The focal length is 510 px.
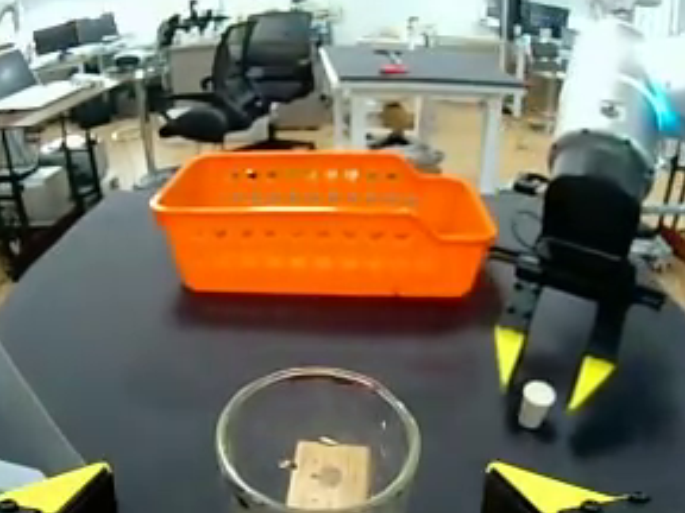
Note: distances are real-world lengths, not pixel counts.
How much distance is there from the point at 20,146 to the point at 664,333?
2.884 meters

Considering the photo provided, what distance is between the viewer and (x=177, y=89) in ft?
12.023

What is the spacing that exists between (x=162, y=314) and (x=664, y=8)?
623.6 cm

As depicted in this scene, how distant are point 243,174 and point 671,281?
2.158m

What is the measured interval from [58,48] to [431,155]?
4.715 metres

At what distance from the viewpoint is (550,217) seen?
0.331 metres

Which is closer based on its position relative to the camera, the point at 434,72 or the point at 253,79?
the point at 434,72

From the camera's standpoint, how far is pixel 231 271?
432 mm

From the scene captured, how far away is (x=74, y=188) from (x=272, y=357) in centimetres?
242.7

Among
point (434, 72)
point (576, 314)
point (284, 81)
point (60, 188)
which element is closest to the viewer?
point (576, 314)

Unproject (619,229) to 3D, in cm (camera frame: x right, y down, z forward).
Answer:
(18.4, -2.0, 30.0)

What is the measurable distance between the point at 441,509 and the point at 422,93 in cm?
156.4

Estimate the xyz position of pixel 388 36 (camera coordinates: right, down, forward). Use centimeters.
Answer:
(36.3, -161.3, 345.4)

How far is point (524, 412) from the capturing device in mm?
305

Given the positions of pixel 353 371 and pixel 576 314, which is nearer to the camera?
pixel 353 371

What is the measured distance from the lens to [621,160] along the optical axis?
0.953 ft

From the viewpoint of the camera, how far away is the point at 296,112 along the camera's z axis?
3.734 m

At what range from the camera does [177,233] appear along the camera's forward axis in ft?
1.344

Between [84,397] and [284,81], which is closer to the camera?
[84,397]

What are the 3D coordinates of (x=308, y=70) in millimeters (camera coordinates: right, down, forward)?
(-192, -1135, 2917)

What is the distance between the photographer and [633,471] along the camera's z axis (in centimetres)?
26.9

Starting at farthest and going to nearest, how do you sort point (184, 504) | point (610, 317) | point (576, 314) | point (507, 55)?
point (507, 55)
point (576, 314)
point (610, 317)
point (184, 504)

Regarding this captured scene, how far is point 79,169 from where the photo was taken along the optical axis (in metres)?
2.428
